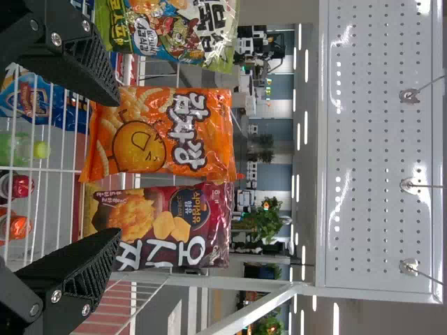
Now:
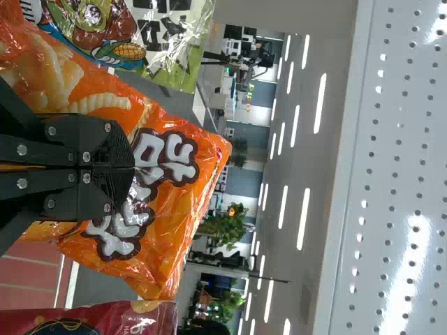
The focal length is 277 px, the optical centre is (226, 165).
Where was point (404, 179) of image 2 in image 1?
[361, 101]
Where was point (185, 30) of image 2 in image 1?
[223, 38]
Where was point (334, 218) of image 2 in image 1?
[322, 128]
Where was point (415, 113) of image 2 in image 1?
[363, 62]
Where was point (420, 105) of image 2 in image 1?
[365, 57]
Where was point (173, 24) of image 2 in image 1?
[217, 35]
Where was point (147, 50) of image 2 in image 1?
[205, 52]
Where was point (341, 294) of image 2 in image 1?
[332, 171]
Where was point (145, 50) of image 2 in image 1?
[204, 52]
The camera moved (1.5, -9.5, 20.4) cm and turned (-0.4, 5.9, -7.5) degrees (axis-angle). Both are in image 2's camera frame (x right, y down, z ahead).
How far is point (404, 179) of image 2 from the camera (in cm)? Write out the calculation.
Match in image 1: (361, 101)
Lens distortion: small
Corrected for the turn = (361, 101) rotated by (0.4, -5.9, 7.5) degrees = (334, 117)
Shift in x = 334 - 404 = -70 px
Pixels from centre = 334 - 226 = 108 px
Depth = (focal length · move right - pixels from centre · move ahead) / shift = (277 · 1.5 - 108 · 20.4) / (-70) = (415.5 - 2203.2) / (-70) = -1787.7 / (-70) = 25.5 cm
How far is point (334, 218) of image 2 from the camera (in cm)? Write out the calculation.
Match in image 1: (322, 128)
Lens distortion: small
Corrected for the turn = (322, 128) rotated by (0.4, -5.9, 7.5) degrees = (295, 138)
Shift in y = 138 - 218 = -80 px
Pixels from centre = 138 - 165 = -27 px
Depth = (focal length · move down - pixels from centre · move ahead) / shift = (277 · (-9.5) - (-27) · 20.4) / (-80) = (-2631.5 - (-550.8)) / (-80) = -2080.7 / (-80) = 26.0 cm
